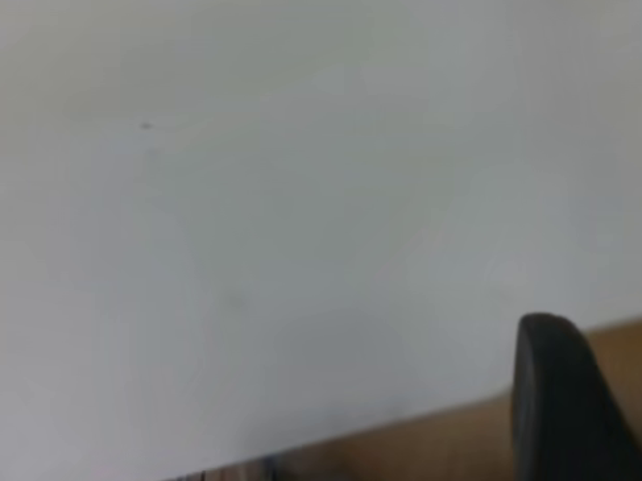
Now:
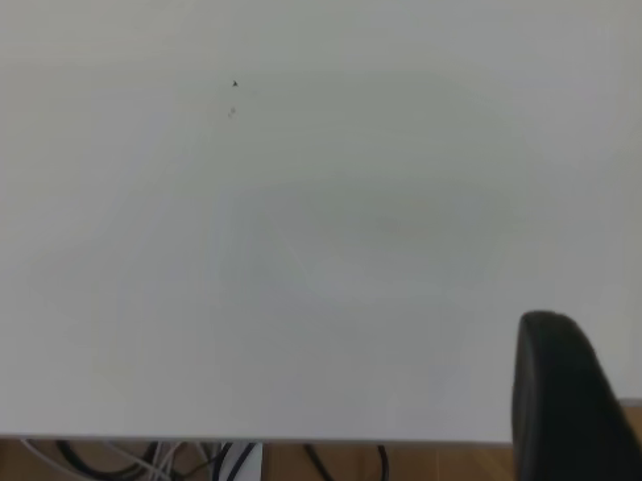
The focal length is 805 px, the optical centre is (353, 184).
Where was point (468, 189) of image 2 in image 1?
[390, 175]
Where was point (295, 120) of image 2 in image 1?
[213, 149]
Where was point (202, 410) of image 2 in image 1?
[210, 445]
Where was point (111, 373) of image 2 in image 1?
[120, 436]
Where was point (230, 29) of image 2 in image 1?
[121, 70]
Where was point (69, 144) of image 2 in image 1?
[6, 231]
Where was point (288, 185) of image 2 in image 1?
[224, 216]
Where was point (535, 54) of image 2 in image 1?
[420, 20]
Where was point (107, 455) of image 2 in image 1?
hidden
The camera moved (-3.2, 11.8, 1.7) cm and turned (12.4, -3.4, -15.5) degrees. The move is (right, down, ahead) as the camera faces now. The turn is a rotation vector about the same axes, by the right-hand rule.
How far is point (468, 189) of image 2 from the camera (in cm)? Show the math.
Match in image 1: (390, 175)
Lens distortion: small
Without the rotation = (390, 175) rotated by (-12.4, 3.4, 15.5) degrees = (416, 367)
Parallax in y = 367 - 189 = 178 px
Pixels from centre = 367 - 184 = 183 px
Depth = (focal length * move down - pixels from centre * move ahead) / parallax = (805 * 11.8 - 183 * 1.7) / 178 = (9499 - 311.1) / 178 = 9187.9 / 178 = 51.6 cm
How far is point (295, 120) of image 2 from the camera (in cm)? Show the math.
Match in image 1: (213, 149)
Lens distortion: small
Without the rotation = (213, 149) rotated by (-12.4, 3.4, 15.5) degrees = (251, 292)
Parallax in y = 292 - 120 = 172 px
Pixels from centre = 292 - 184 = 108 px
Depth = (focal length * move down - pixels from centre * move ahead) / parallax = (805 * 11.8 - 108 * 1.7) / 172 = (9499 - 183.6) / 172 = 9315.4 / 172 = 54.2 cm
